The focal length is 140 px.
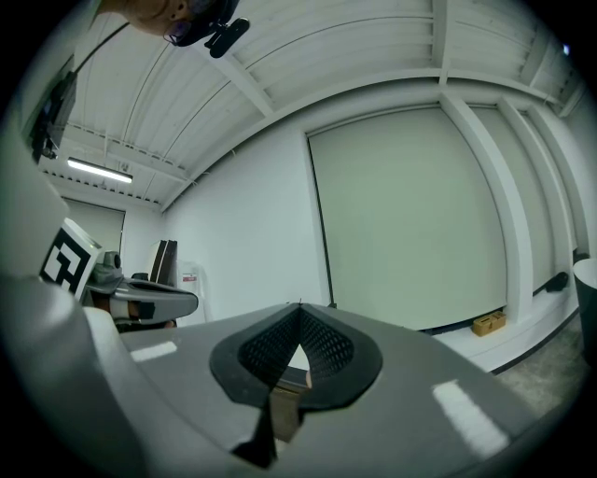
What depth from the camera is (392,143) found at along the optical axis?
3.055ft

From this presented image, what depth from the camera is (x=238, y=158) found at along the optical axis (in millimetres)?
1485

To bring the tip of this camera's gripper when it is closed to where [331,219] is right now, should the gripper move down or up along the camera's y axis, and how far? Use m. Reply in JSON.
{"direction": "up", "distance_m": 0.203}

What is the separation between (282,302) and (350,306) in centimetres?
52.8

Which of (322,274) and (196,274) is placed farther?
(196,274)

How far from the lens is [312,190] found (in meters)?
1.15

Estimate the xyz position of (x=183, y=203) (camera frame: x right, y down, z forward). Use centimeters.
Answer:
(-219.5, -64.4, 204.9)

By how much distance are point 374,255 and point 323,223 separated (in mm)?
472

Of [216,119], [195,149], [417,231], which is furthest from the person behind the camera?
[195,149]

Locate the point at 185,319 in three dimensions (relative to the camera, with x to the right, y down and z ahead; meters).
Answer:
(-1.344, 0.925, 1.169)

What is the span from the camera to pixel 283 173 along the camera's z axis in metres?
1.17

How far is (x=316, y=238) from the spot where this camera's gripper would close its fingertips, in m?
0.94

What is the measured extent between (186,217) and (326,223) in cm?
229.9

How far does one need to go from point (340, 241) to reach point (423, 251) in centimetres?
61.7

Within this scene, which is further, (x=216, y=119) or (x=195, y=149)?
(x=195, y=149)

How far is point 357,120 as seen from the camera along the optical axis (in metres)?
1.07

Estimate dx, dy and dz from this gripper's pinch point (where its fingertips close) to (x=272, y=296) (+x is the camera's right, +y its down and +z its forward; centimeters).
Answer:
(-24.0, 41.4, 95.3)

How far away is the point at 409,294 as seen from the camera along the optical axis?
813 mm

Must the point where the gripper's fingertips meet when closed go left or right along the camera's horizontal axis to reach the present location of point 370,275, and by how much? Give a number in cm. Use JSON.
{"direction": "right", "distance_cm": 49.9}

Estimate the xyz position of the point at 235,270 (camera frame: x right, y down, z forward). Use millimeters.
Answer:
(-662, 312, 1263)

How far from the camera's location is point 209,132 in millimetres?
1270

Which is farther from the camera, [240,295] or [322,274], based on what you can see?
[240,295]

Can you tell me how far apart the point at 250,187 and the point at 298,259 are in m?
0.88

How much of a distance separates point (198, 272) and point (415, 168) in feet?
8.19

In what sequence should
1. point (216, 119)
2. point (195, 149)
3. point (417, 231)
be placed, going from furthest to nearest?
point (195, 149), point (216, 119), point (417, 231)

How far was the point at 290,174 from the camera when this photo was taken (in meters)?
1.14

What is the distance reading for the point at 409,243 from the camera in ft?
2.78
